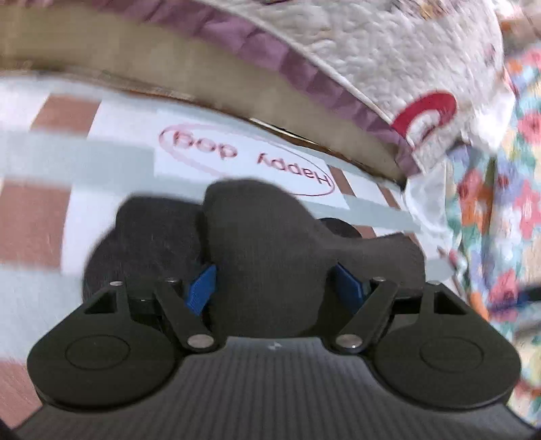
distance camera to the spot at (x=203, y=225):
20.5 centimeters
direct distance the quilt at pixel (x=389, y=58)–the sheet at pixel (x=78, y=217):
45.4 centimeters
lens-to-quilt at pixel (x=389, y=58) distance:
32.7 centimeters
